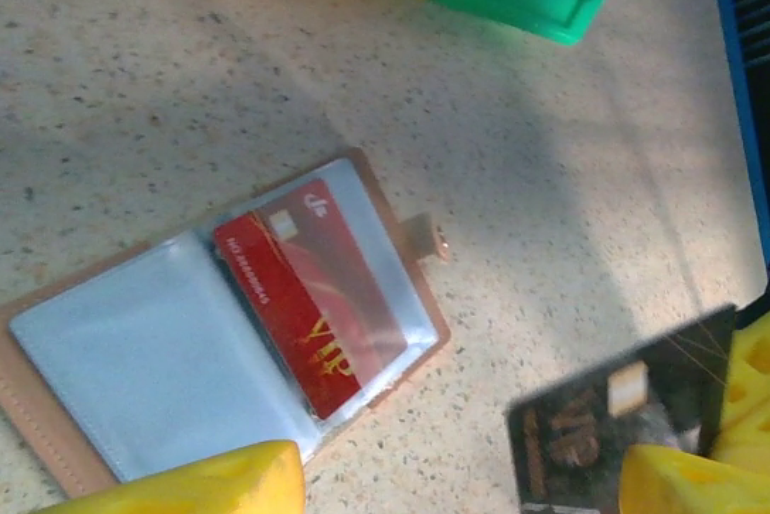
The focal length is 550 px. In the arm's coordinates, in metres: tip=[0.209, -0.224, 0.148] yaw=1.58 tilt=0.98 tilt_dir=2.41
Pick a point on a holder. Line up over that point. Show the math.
Holder: at (128, 357)
Spot straight below the gripper: (190, 423)
Gap right in the image ~ -0.021 m
Gap up in the image ~ 0.022 m
Image right, in the arm's axes = (cos(yaw), sin(yaw)) = (cos(1.58), sin(1.58)) = (-0.009, 1.000)
Image up, in the arm's axes = (-sin(yaw), cos(yaw)) = (-1.000, -0.009)
Move = gap right * image right + gap up * image up = -0.021 * (-0.009, 1.000) + 0.022 * (-1.000, -0.009) = (-0.022, -0.021) m
New position = tip + move = (0.209, -0.224) + (-0.022, -0.021) = (0.187, -0.245) m
Length of the move = sqrt((-0.022)**2 + (-0.021)**2) = 0.030 m
Lined up to begin with (within 0.02 m)? 0.030 >= 0.02, so no
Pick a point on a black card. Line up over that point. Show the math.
Black card: at (602, 463)
Spot straight below the gripper: (190, 423)
Gap right in the image ~ 0.036 m
Gap up in the image ~ -0.001 m
Image right, in the arm's axes = (cos(yaw), sin(yaw)) = (cos(1.58), sin(1.58)) = (-0.009, 1.000)
Image up, in the arm's axes = (-sin(yaw), cos(yaw)) = (-1.000, -0.009)
Move = gap right * image right + gap up * image up = 0.036 * (-0.009, 1.000) + (-0.001) * (-1.000, -0.009) = (0.001, 0.036) m
New position = tip + move = (0.209, -0.224) + (0.001, 0.036) = (0.210, -0.188) m
Length of the move = sqrt(0.001**2 + 0.036**2) = 0.036 m
Lined up to begin with (within 0.02 m)? 0.036 >= 0.02, so no
